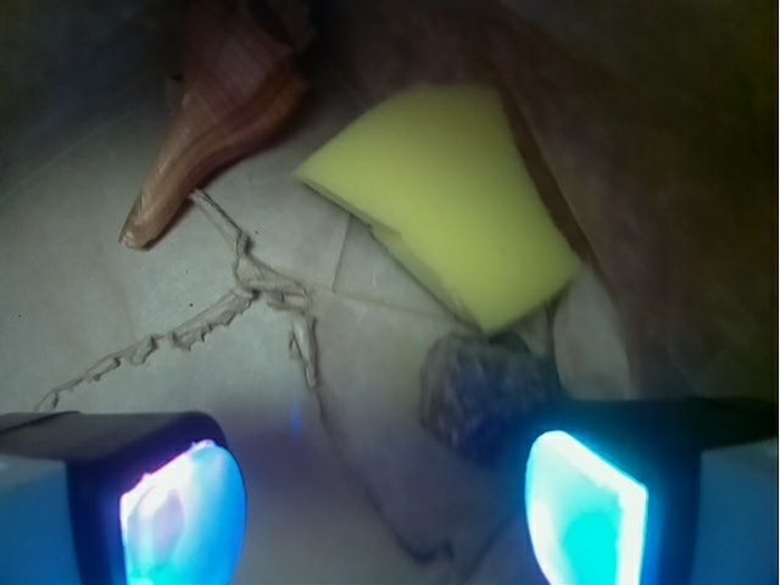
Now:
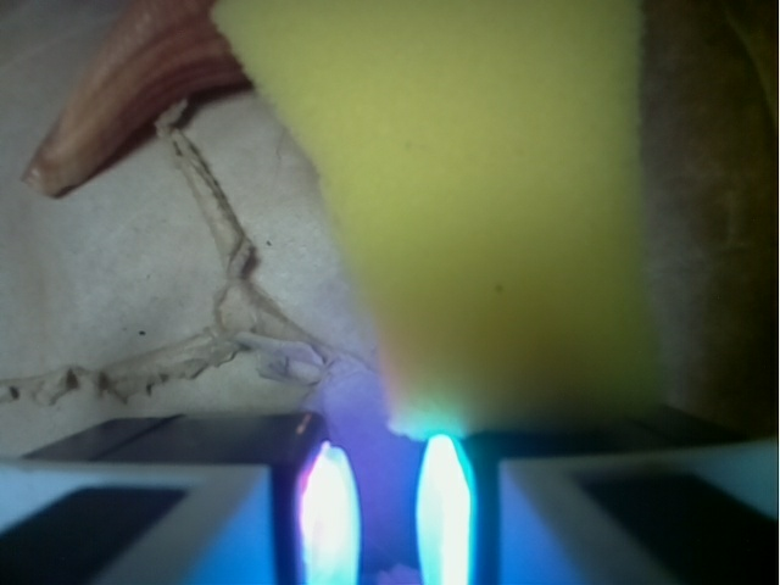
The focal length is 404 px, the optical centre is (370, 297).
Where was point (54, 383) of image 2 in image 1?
[143, 347]
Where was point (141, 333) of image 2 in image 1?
[191, 305]
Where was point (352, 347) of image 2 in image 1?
[321, 283]
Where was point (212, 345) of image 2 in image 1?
[236, 299]
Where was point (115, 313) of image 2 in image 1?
[172, 297]
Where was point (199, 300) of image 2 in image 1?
[221, 276]
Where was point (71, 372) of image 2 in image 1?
[152, 338]
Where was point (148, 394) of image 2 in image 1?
[202, 340]
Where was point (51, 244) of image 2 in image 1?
[122, 265]
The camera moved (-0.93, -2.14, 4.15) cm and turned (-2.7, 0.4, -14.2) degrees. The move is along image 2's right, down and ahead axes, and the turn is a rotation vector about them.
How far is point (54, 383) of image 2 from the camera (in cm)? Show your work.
Same point in image 1: (143, 347)
Lens distortion: too large to triangulate
Depth ≈ 6.5 cm
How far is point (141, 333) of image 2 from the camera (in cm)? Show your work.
Same point in image 1: (191, 305)
Lens distortion: small
Corrected for the turn = (191, 305) rotated by (2.7, -0.4, 14.2) degrees = (193, 241)
Shift in y = 241 - 333 = -92 px
Pixels from centre = 241 - 297 = -56 px
Depth = (focal length · move down - pixels from centre · move ahead) / shift = (404 · (-2.14) - (-56) · 4.15) / (-92) = (-864.56 - (-232.4)) / (-92) = -632.16 / (-92) = 6.9 cm
